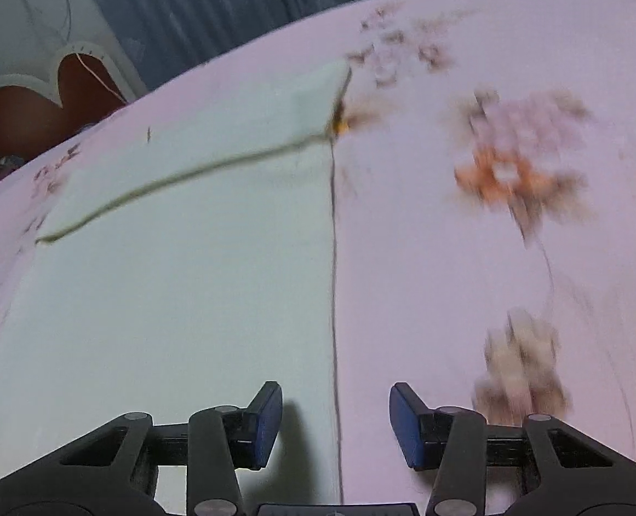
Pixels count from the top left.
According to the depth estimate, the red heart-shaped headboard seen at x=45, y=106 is 1640 mm from the camera.
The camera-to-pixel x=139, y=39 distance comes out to 1473 mm.
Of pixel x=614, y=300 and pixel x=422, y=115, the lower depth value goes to pixel x=614, y=300.
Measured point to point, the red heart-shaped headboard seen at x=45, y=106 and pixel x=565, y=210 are 2242 mm apart.
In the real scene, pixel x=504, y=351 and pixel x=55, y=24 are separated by 2179 mm, point to point.
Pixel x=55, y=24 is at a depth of 1407 mm.
